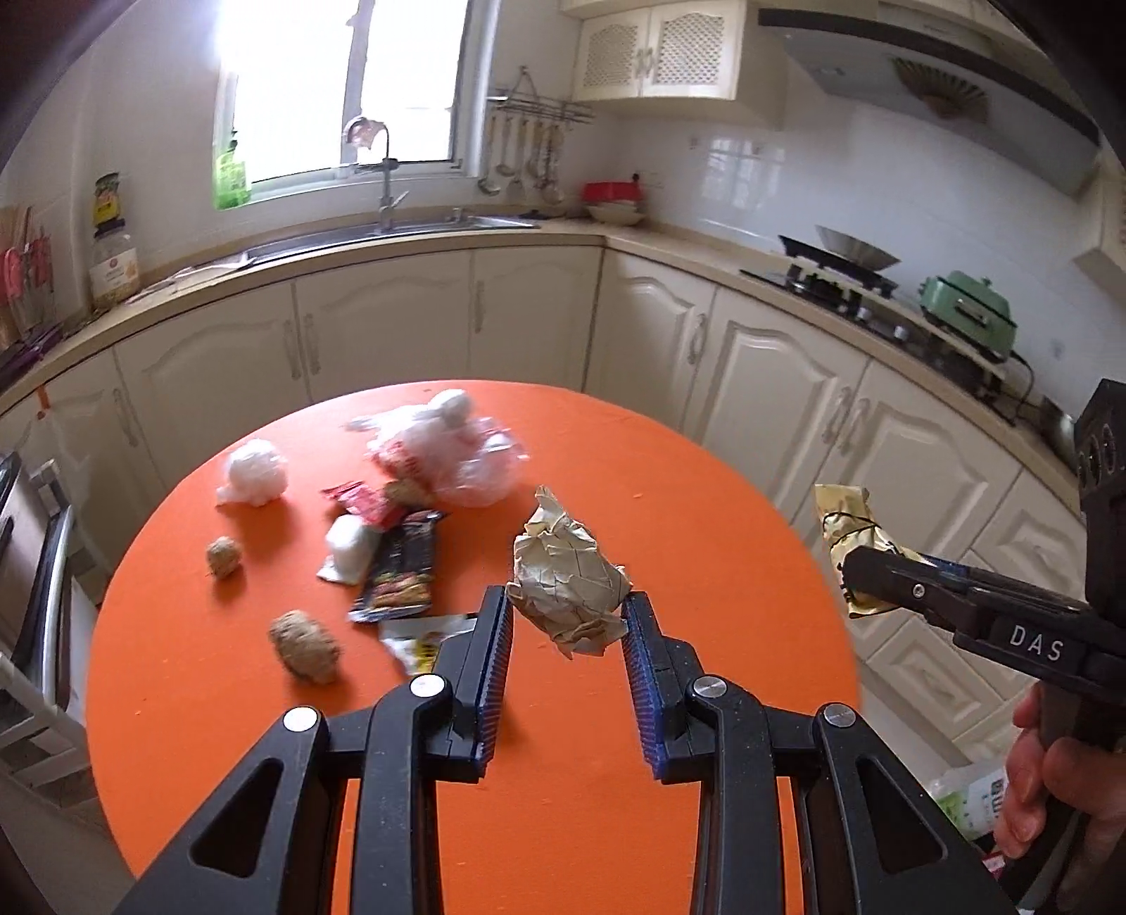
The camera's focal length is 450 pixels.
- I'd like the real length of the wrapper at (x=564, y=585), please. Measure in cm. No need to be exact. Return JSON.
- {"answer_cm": 4}
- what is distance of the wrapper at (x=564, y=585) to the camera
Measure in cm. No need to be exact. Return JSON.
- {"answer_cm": 11}
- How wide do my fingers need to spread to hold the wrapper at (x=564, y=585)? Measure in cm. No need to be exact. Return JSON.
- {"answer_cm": 3}
